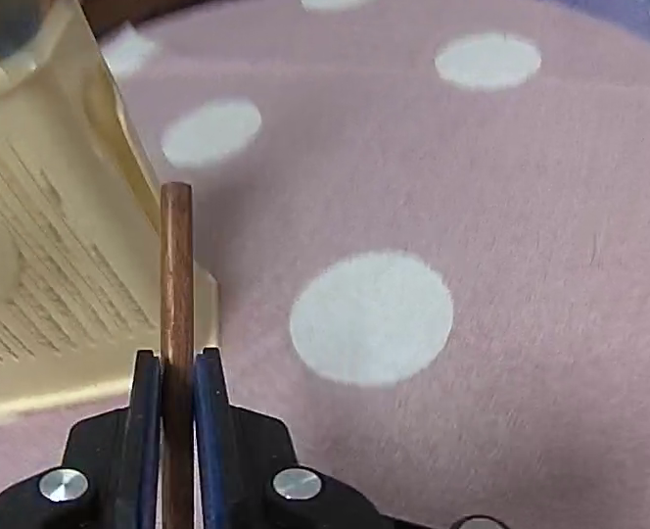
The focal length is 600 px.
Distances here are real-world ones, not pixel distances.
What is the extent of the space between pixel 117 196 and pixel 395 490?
137 millimetres

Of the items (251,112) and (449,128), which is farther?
(251,112)

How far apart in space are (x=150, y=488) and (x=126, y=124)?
0.170 meters

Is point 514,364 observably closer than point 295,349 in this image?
Yes

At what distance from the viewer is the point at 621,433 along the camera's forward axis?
0.189 m

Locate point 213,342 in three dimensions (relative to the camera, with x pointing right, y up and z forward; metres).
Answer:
(-0.047, -0.034, 0.257)

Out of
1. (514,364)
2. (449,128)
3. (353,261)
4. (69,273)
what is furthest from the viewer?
(449,128)

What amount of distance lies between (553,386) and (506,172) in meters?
0.119

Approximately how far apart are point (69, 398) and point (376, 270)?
0.149 metres

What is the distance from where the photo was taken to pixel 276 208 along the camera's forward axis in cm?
31.4

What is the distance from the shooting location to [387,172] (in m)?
0.311

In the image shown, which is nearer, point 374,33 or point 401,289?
point 401,289

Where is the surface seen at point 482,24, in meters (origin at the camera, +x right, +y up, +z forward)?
(0.118, 0.163, 0.392)

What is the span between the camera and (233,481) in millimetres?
77

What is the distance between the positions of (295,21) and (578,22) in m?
0.230

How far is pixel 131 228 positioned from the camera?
19.6 cm

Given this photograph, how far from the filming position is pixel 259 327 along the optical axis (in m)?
0.263

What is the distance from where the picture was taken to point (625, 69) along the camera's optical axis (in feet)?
1.047

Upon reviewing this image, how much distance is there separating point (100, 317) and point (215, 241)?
0.101 metres

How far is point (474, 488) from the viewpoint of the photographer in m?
0.192

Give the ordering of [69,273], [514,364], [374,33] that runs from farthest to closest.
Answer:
[374,33], [514,364], [69,273]

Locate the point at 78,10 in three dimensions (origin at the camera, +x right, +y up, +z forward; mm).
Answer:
(-80, 86, 177)

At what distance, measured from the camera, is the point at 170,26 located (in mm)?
527
